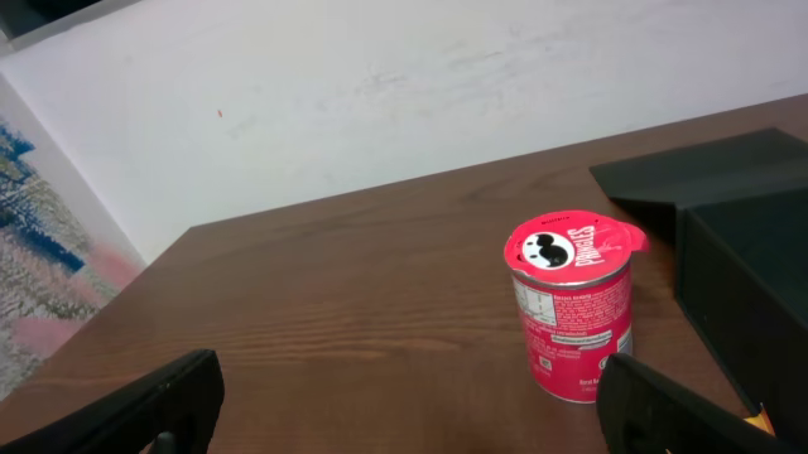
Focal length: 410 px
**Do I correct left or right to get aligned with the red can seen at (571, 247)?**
The red can? right.

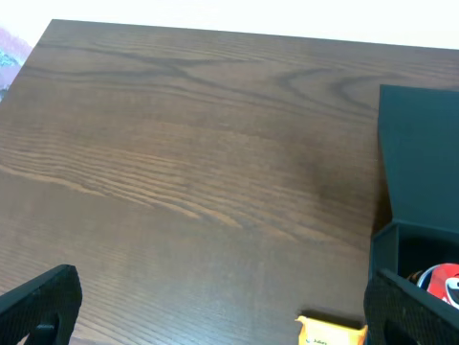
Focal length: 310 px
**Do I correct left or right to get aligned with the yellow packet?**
The yellow packet? right.

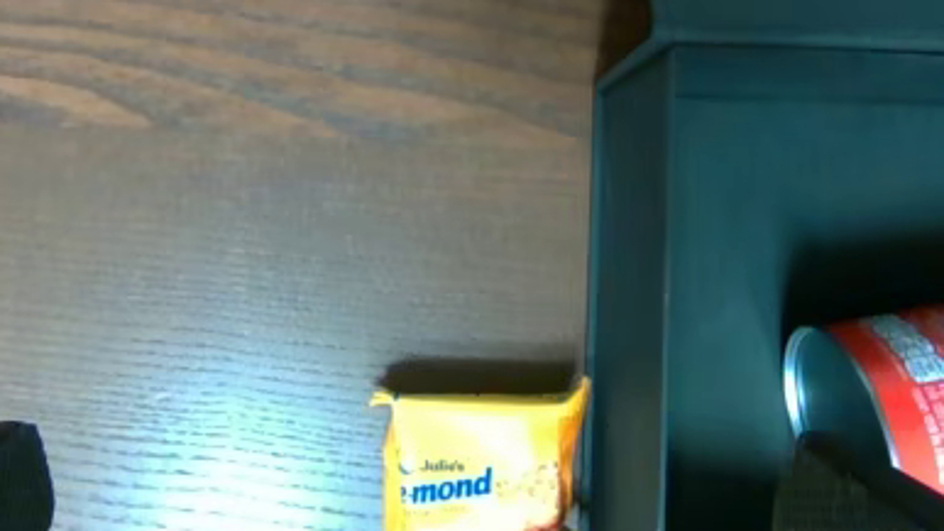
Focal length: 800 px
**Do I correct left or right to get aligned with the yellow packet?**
The yellow packet? right.

